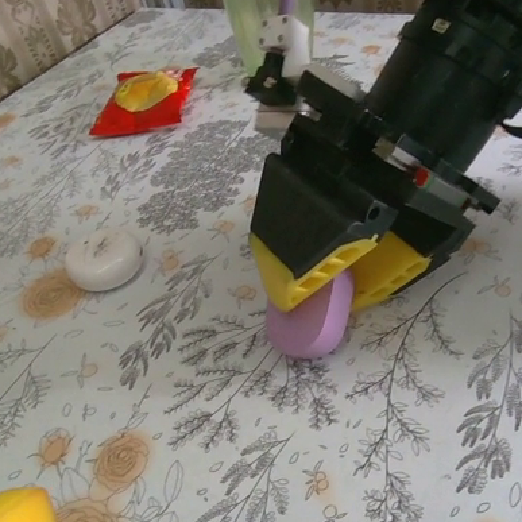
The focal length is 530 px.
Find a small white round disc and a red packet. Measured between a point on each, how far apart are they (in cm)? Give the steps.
Small white round disc: at (101, 262), depth ≈ 32.7 cm
Red packet: at (146, 101), depth ≈ 48.0 cm
Offset in the image plane ≈ 16.5 cm
Depth offset = 48.0 − 32.7 = 15.3 cm
Straight-line distance = √(offset in the image plane² + depth offset²) = √(16.5² + 15.3²) = 22.5 cm
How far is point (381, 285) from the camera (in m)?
0.275
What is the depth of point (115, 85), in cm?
55.0
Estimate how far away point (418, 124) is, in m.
0.214
